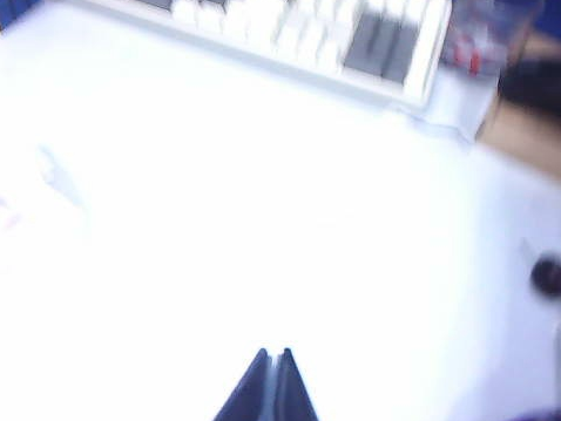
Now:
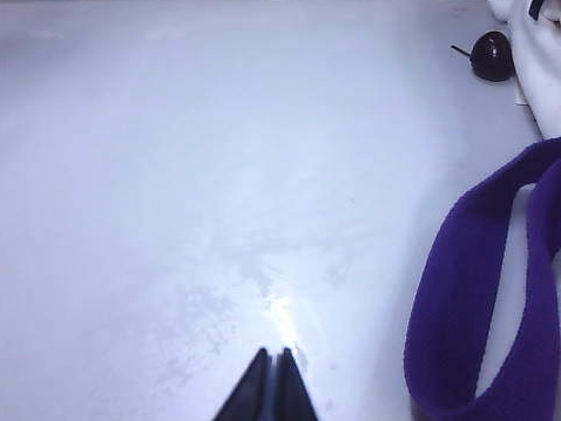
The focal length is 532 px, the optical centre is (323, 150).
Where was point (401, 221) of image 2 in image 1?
[435, 408]
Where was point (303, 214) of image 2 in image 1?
[365, 373]
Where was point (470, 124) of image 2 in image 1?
[511, 331]
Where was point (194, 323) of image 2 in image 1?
out of view
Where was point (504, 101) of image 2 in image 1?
[545, 317]
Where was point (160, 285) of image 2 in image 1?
hidden
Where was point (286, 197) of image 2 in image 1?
[356, 352]
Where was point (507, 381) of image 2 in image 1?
out of view
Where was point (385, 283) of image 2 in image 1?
out of view
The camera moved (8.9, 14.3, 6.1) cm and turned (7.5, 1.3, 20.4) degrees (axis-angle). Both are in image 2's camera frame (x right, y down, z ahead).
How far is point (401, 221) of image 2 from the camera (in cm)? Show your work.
In image 1: (435, 408)
Lens distortion: small
With the camera's turn undone = (435, 408) rotated by (-7.5, -1.3, -20.4) degrees = (531, 438)
Parallax in y = 438 - 221 = 217 px
Pixels from centre = 438 - 150 = 288 px
Depth = (focal length × move down - pixels from centre × move ahead) / parallax = (532 × 14.3 - 288 × 6.1) / 217 = (7607.6 - 1756.8) / 217 = 5850.8 / 217 = 27.0 cm
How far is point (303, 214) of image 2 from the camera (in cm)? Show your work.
In image 1: (365, 373)
Lens distortion: small
With the camera's turn undone = (365, 373) rotated by (-7.5, -1.3, -20.4) degrees = (448, 429)
Parallax in y = 429 - 214 = 215 px
Pixels from centre = 429 - 150 = 279 px
Depth = (focal length × move down - pixels from centre × move ahead) / parallax = (532 × 14.3 - 279 × 6.1) / 215 = (7607.6 - 1701.9) / 215 = 5905.7 / 215 = 27.5 cm
